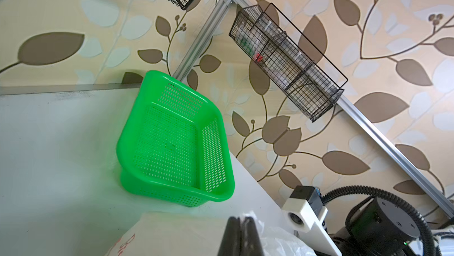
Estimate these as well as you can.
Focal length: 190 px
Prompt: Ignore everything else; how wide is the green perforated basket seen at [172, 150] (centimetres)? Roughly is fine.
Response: 27

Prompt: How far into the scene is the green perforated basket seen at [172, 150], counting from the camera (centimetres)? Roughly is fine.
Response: 52

